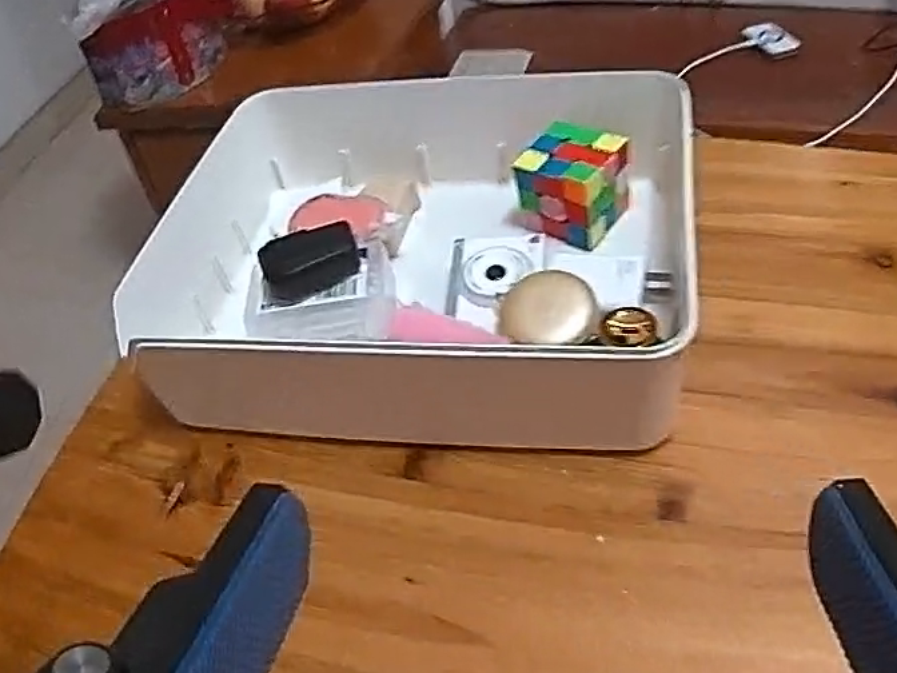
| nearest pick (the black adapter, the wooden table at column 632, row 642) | The wooden table. |
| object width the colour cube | 7.4 cm. |
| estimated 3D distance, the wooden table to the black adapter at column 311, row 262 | 27.4 cm. |
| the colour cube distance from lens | 49.8 cm. |
